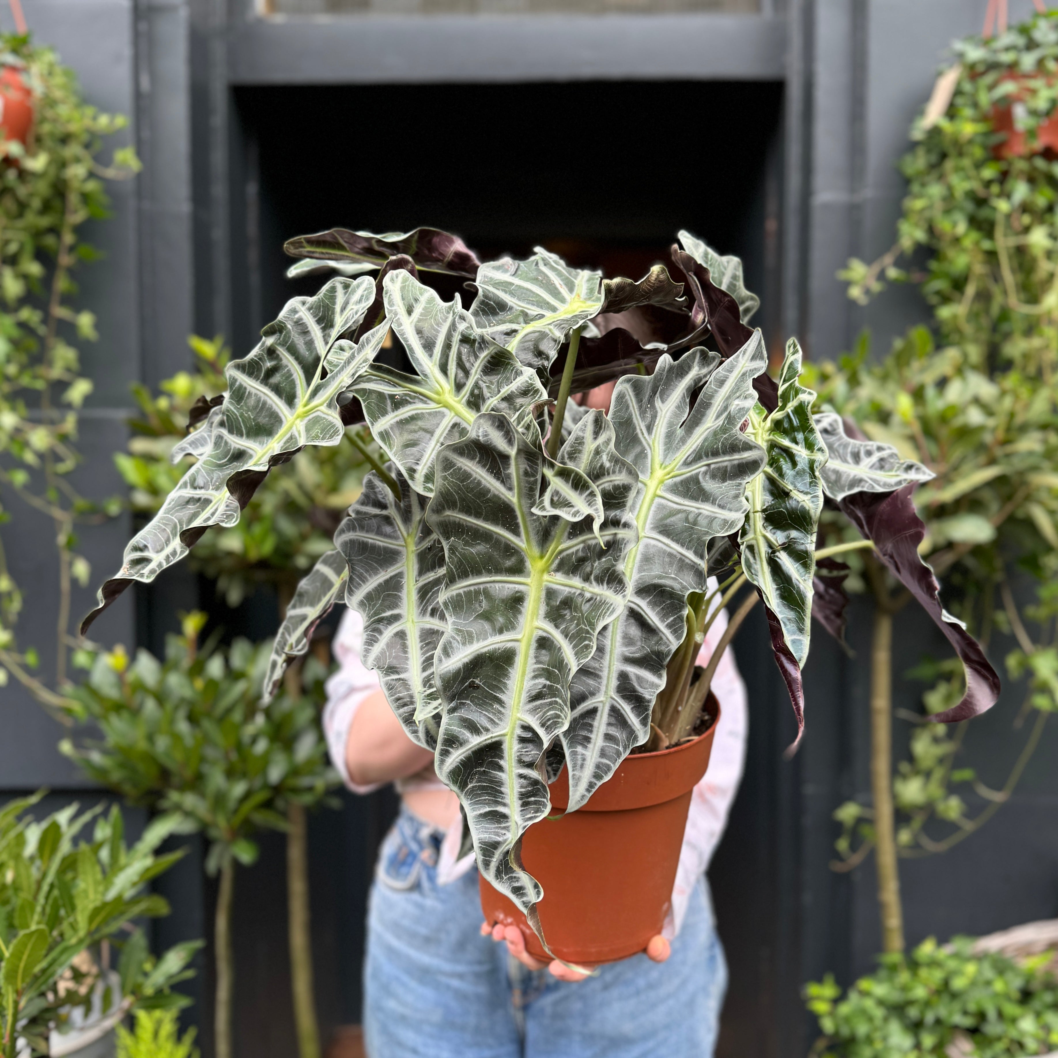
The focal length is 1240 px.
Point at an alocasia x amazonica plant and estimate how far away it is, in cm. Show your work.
Position in the image: (543, 502)
Edge pixels: (200, 419), (993, 673)
Apparent size = √((993 - 200)² + (673 - 419)²) = 833 px
True size ≈ 67.0 cm
Depth = focal length × true size / apparent size = 1240 × 67.0 / 833 = 99.7 cm
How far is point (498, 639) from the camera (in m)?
0.959
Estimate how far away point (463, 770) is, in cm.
94.4
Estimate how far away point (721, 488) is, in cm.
97.0
